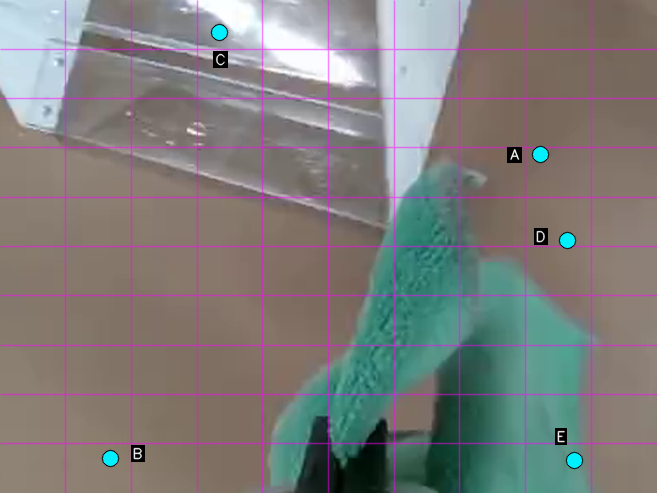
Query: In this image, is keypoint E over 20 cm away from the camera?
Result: nope
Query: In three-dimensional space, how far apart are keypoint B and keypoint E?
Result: My estimate is 50.6 cm.
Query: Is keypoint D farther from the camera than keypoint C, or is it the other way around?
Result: Probably keypoint C.
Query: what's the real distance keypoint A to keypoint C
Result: The distance is about 28.6 cm.
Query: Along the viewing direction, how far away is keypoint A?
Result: Keypoint A sits about 47.2 cm away.
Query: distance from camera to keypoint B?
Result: Looks like 59.5 cm.
